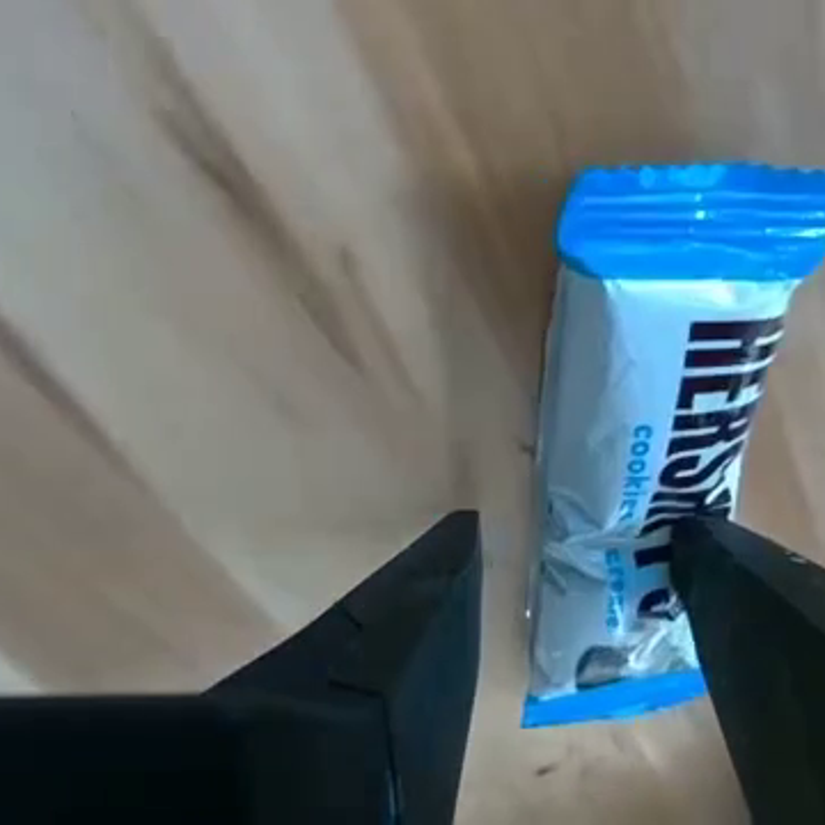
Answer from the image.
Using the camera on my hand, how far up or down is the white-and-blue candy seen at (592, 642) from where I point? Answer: Down by 0.6 inches.
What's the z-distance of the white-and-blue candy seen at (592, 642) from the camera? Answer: About 4.3 inches.
